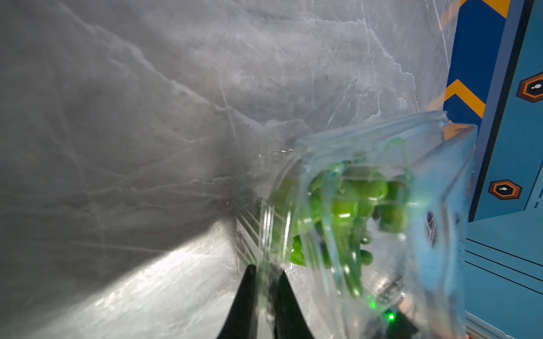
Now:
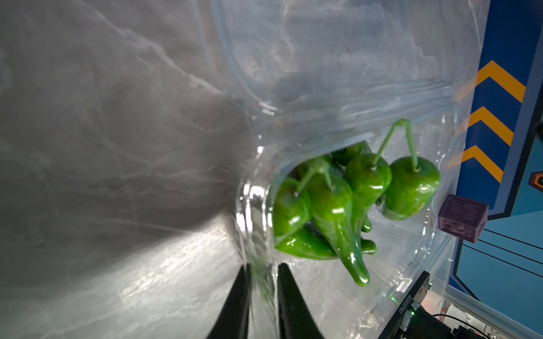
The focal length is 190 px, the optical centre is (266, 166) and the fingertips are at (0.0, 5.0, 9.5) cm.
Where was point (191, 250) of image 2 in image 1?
[169, 271]
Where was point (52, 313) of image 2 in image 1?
out of view
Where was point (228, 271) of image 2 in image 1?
[210, 291]
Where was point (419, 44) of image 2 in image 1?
[398, 60]
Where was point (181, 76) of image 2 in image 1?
[161, 82]
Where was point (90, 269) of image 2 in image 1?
[44, 303]
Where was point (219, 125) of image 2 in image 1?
[203, 135]
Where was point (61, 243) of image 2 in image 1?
[7, 274]
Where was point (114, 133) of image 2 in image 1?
[78, 143]
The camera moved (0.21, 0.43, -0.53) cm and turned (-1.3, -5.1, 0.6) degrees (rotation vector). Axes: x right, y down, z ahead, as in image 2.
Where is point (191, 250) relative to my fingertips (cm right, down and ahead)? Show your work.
Same point in image 1: (169, 271)
Lens distortion: small
With the camera's turn undone = (169, 271) rotated by (1.3, 5.1, -0.6) degrees = (191, 262)
Shift in y = 262 - 250 = 12 px
Pixels from centre = 262 - 166 = 96 px
Depth = (focal length · move down - pixels from centre · move ahead) / shift = (190 · 0.43 - 96 · (-0.53)) / 12 = (81.7 - (-50.88)) / 12 = 132.58 / 12 = 11.0 cm
Right of the camera ≈ -4.3 cm
Down from the camera ≈ 4.6 cm
From the fingertips = (right, down, depth) - fingertips = (-4.3, 4.6, 11.0) - (0.0, 5.0, 9.5) = (-4.3, -0.4, 1.5) cm
Between the fingers? no
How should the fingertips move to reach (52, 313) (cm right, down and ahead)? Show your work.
Same point in image 1: out of view, so can't triangulate
Depth ≈ 8.0 cm
Right of the camera ≈ -9.0 cm
Down from the camera ≈ 5.8 cm
From the fingertips = (right, down, depth) - fingertips = (-9.0, 5.8, 8.0) - (0.0, 5.0, 9.5) = (-9.0, 0.8, -1.5) cm
Between the fingers? no
